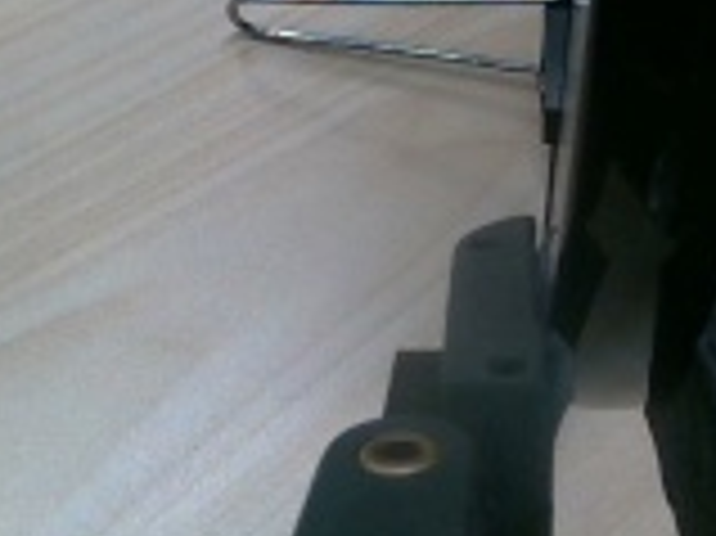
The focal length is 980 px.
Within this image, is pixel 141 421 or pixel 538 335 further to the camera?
pixel 141 421

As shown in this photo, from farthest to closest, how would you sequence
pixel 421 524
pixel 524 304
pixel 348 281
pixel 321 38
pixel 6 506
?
pixel 321 38, pixel 348 281, pixel 6 506, pixel 524 304, pixel 421 524

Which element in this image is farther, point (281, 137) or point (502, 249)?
point (281, 137)

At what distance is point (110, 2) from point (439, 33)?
0.236ft

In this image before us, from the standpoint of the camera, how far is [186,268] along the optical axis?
19.6cm

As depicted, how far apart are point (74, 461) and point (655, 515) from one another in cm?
10.6

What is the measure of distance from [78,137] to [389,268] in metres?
0.068

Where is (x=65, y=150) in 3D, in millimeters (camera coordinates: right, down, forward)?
(-57, -24, 204)

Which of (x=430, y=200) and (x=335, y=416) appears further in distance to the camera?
(x=430, y=200)

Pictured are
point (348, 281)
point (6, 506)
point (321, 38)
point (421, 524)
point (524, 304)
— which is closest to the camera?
point (421, 524)

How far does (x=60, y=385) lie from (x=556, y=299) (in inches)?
4.95

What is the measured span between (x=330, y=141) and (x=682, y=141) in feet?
0.485

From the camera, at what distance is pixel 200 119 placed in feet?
0.689

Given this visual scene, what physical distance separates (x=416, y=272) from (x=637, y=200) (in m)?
0.129

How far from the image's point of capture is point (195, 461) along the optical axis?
0.595 feet

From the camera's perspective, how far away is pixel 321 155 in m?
0.209

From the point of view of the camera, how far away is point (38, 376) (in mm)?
186

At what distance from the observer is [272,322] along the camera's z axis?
19.3 cm

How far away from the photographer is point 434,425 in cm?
7.6

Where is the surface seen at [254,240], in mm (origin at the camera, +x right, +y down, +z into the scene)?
(-20, -5, 200)

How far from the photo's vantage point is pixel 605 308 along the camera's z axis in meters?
0.080

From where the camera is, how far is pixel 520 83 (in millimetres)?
220

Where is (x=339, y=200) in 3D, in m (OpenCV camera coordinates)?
(-0.003, -0.014, 0.205)
